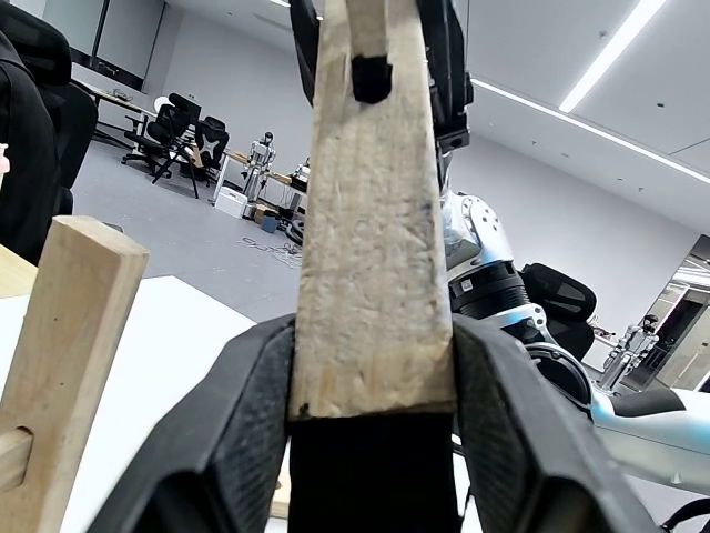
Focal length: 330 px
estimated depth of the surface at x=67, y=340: 14 cm.
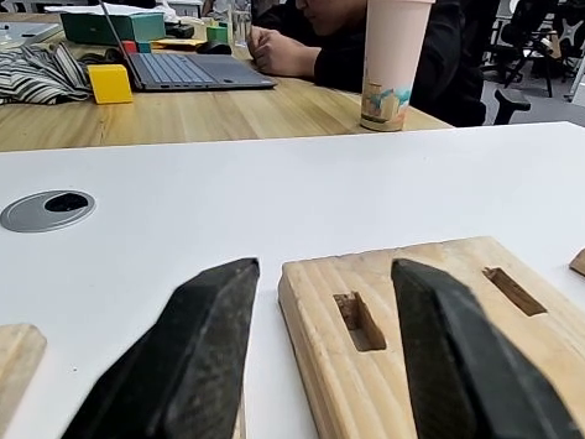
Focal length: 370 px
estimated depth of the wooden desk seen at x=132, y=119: 48 cm.
